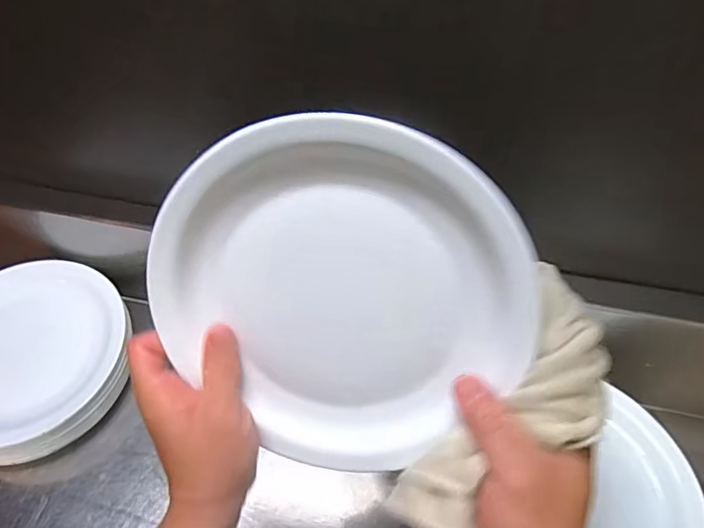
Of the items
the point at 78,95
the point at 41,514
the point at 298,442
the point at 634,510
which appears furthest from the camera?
the point at 78,95

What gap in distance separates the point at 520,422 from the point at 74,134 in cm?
76.8

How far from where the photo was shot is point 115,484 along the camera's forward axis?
53.6cm

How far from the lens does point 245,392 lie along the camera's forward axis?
0.360 meters

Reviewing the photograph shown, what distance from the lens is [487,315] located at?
30.8 centimetres

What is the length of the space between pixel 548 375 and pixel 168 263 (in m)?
0.228

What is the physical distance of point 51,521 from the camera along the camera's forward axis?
511 mm

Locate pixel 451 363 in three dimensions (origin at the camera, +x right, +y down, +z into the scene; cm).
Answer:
(5.9, 6.1, 33.2)

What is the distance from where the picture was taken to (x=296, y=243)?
1.072ft

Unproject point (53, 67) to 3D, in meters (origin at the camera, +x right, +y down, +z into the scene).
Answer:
(-0.438, -0.288, 0.751)

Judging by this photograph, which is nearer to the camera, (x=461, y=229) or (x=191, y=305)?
(x=461, y=229)

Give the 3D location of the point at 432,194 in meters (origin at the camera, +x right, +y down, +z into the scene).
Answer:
(0.042, -0.037, 0.290)

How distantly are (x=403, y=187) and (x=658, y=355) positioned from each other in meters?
0.397

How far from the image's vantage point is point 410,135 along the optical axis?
27.3cm

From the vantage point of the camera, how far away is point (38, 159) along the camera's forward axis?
75.5cm

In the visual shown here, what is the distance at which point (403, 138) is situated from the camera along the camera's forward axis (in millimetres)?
275

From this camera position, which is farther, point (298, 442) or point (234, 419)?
point (298, 442)

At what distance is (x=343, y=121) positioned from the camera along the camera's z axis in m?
0.276

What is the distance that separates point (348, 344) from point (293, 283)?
5.5 centimetres

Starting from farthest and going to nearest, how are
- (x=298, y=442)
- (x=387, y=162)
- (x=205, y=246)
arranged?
(x=298, y=442) > (x=205, y=246) > (x=387, y=162)

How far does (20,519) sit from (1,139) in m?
0.500

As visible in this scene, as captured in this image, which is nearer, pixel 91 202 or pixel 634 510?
pixel 634 510

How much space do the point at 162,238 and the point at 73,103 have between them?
607mm
